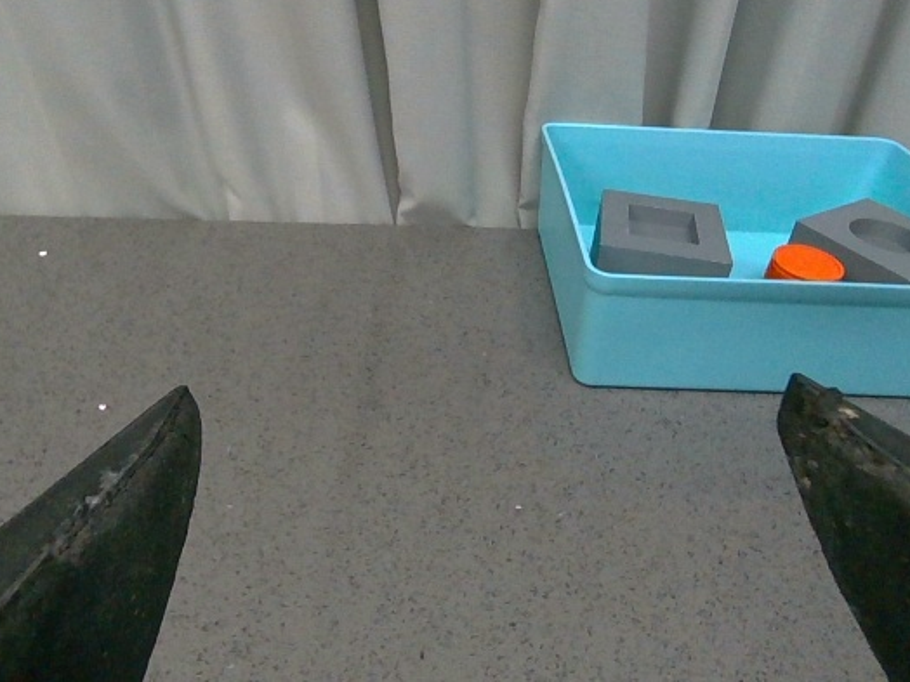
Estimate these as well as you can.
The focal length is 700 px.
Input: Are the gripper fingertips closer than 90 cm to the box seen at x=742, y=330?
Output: yep
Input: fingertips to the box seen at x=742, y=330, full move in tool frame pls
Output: right by 20.4 cm, down by 19.0 cm, forward by 29.5 cm
